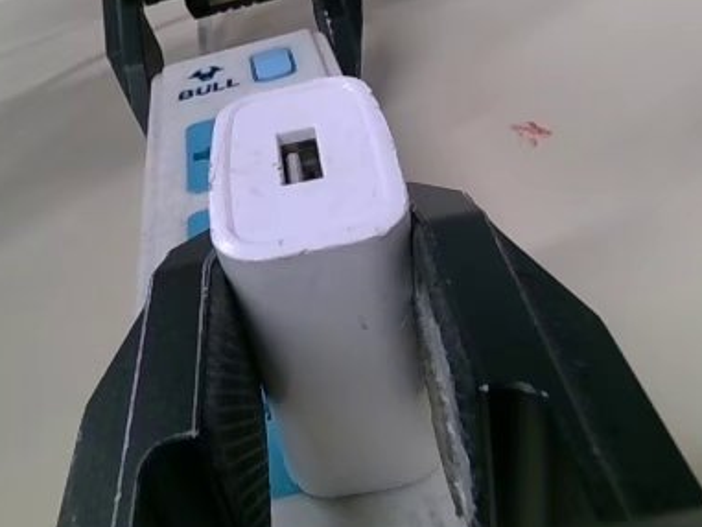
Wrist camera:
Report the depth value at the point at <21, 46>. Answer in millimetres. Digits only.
351
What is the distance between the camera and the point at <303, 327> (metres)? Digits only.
0.083
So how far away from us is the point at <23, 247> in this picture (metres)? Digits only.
0.219
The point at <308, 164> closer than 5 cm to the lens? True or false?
False.
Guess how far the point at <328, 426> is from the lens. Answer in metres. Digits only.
0.094
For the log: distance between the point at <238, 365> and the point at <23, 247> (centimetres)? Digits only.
16.6
